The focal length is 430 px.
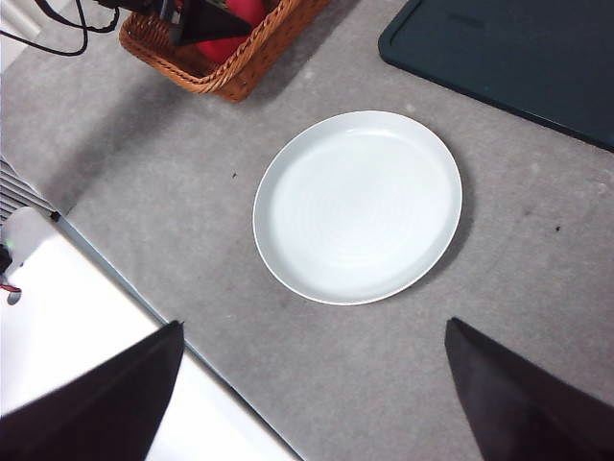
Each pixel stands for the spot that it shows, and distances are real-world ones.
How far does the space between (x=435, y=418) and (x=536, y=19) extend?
363 mm

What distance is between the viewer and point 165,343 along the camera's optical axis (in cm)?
10.9

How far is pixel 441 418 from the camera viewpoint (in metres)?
0.308

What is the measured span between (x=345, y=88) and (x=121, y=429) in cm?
41.2

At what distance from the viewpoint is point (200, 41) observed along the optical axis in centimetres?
44.5

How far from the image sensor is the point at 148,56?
1.552 feet

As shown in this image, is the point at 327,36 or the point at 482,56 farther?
the point at 327,36

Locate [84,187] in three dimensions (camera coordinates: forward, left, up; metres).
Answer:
(0.518, 0.274, 0.049)

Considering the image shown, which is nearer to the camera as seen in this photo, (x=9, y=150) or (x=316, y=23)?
(x=316, y=23)

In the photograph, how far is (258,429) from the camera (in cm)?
34.6

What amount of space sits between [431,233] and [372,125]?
12.2 cm

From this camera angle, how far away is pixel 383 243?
1.208ft

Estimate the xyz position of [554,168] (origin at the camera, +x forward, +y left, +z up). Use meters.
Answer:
(0.350, -0.193, 0.049)

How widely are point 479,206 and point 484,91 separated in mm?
110

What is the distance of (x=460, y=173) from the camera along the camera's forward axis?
0.374m

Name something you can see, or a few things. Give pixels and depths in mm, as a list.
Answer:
- plate (357, 206): 389 mm

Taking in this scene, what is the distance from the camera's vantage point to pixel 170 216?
1.509 feet

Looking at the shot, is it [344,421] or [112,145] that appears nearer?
[344,421]
